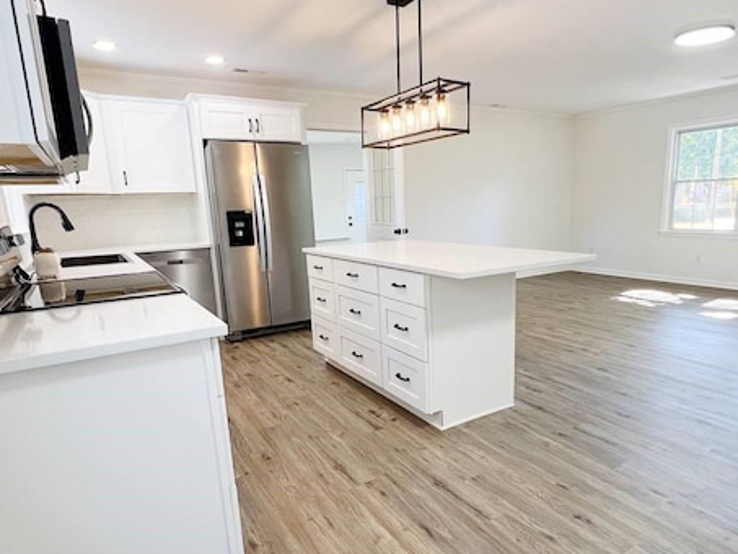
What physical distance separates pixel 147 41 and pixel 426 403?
3356 millimetres

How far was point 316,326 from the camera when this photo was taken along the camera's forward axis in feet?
12.6

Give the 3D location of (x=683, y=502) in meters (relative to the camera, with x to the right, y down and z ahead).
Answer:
(1.30, 0.93, 1.85)

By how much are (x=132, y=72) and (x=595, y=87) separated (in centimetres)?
489

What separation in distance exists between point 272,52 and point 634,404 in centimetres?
377

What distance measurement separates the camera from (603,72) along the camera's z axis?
497cm

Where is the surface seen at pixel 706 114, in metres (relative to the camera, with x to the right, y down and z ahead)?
(4.30, -2.05, 6.01)

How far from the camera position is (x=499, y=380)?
2797 millimetres

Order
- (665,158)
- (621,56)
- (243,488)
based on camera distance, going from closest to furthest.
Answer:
(243,488) → (621,56) → (665,158)

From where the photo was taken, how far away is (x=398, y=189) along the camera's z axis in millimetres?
6013

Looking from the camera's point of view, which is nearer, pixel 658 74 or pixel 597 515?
pixel 597 515

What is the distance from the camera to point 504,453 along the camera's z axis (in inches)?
91.6

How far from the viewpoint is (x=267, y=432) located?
272cm

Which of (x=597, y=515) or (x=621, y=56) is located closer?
(x=597, y=515)

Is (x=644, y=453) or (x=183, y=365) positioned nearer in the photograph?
(x=183, y=365)

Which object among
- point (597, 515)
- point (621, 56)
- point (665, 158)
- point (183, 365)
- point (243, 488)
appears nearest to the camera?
point (183, 365)

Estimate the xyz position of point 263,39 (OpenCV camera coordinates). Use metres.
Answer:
(-0.77, -1.76, 3.82)

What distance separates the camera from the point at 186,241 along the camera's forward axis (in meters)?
4.99

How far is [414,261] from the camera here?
2681 millimetres

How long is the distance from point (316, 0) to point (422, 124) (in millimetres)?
995

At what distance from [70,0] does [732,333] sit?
217 inches

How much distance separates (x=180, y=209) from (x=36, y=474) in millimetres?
4040

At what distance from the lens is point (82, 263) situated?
131 inches
